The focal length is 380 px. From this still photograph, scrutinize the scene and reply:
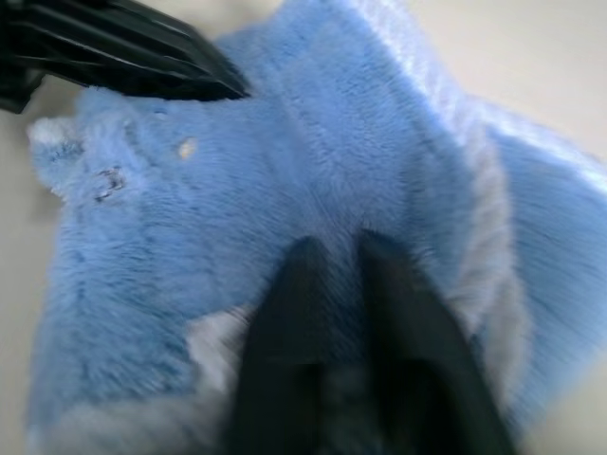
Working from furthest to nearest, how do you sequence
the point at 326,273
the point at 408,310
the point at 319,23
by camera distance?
the point at 319,23 → the point at 326,273 → the point at 408,310

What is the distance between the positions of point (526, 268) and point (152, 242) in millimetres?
92

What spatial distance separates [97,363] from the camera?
76mm

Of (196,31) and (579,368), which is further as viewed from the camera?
(196,31)

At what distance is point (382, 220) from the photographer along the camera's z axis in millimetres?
99

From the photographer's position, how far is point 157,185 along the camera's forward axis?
0.105m

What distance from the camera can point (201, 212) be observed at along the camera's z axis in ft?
0.340

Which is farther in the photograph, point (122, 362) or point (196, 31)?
point (196, 31)

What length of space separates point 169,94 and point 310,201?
60mm

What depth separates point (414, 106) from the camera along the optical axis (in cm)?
10.8

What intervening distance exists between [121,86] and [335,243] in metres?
0.084

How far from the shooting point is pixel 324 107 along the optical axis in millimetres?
119

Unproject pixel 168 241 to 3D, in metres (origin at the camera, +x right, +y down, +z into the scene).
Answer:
(-0.034, 0.004, 0.097)

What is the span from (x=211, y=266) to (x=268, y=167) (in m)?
0.036

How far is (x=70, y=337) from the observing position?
7.9 cm

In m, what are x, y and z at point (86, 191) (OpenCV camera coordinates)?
(-0.057, -0.010, 0.100)

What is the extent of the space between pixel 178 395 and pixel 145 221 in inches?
1.84

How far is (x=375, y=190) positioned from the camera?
0.103 meters

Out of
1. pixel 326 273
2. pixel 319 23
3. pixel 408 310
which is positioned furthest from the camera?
pixel 319 23

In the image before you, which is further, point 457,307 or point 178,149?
point 178,149

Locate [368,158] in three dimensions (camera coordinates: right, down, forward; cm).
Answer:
(2.0, -2.0, 10.7)

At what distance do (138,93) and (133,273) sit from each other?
2.49 inches

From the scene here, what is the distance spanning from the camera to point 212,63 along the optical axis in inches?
4.78
